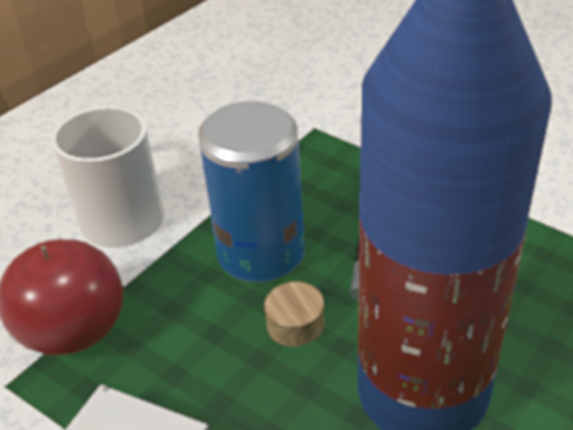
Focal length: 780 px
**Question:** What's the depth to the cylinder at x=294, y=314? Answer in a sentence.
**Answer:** From where the picture was taken, the cylinder at x=294, y=314 is about 533 millimetres away.

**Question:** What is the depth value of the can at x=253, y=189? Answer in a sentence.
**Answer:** Relative to the camera, the can at x=253, y=189 sits at a depth of 519 millimetres.

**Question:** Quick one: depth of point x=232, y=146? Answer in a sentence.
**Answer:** In camera coordinates, point x=232, y=146 has a depth of 509 millimetres.

